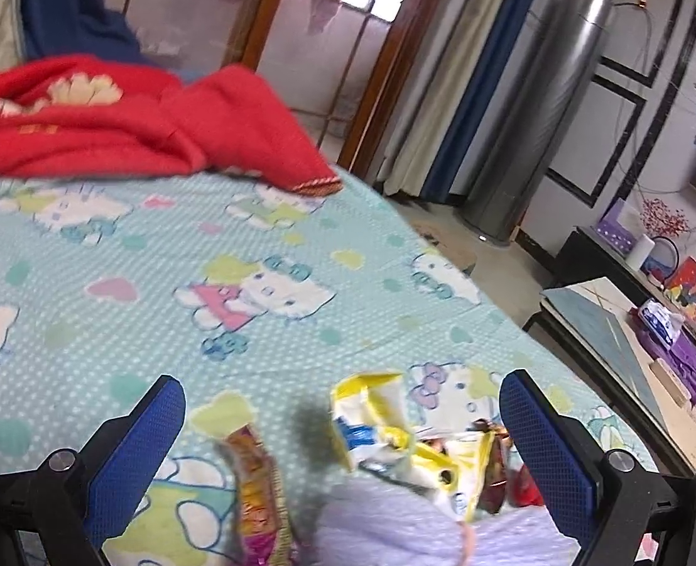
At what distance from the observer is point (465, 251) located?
1.43 metres

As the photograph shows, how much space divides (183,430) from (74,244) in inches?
6.92

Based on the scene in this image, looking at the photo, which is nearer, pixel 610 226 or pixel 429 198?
pixel 610 226

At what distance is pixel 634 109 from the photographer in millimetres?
1723

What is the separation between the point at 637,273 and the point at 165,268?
2.17 m

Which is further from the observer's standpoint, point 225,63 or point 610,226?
point 610,226

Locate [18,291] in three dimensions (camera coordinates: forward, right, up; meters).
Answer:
(0.188, -0.218, -0.007)

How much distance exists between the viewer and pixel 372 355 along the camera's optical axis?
0.923ft

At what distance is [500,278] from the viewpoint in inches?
78.06

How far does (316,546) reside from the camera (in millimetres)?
138

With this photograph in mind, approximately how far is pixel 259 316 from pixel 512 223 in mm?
2404

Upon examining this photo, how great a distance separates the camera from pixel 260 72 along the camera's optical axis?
159.3 centimetres

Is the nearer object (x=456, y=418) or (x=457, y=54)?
(x=456, y=418)

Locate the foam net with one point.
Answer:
[400, 534]

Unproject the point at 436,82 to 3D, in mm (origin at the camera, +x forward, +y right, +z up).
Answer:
(1806, 470, 1051)

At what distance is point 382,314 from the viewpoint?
12.84 inches

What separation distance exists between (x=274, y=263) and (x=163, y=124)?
0.20m

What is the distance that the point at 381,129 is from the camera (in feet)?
6.76

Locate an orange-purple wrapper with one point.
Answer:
[259,502]
